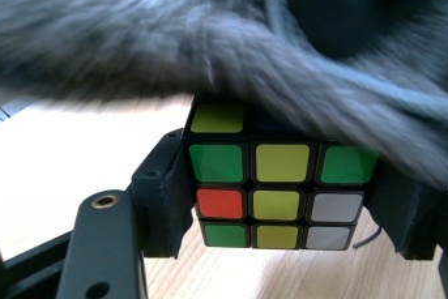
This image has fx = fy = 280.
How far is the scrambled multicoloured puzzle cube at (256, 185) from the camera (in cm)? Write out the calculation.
Real span ≈ 5.8 cm
Endpoints: (190, 161), (355, 222)
Apparent span = √((355 - 190)² + (222 - 161)²) = 176 px
Depth = focal length × real span / apparent span = 280 × 5.8 / 176 = 9.2 cm
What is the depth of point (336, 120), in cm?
6.9
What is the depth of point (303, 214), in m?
0.094
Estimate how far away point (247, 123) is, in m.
0.084
